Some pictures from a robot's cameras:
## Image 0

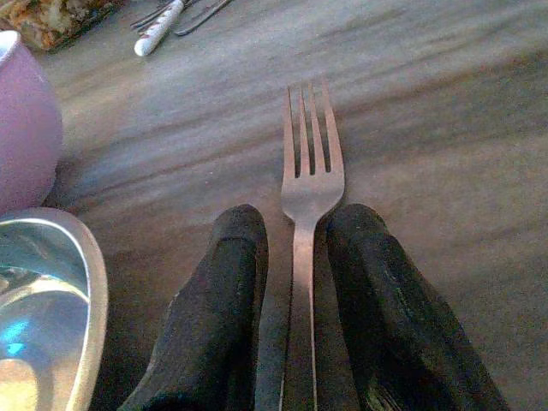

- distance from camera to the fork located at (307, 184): 0.13 meters
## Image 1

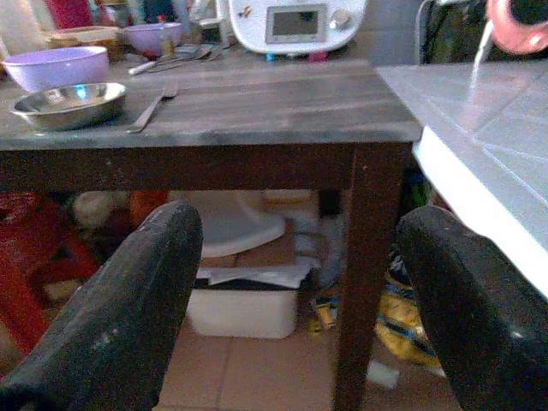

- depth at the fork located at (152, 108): 0.46 meters
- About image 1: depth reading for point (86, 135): 0.40 meters
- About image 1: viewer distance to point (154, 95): 0.53 meters
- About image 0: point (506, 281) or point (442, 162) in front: point (506, 281)
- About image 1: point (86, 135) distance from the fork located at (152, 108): 0.09 meters
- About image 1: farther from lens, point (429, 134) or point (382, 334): point (382, 334)
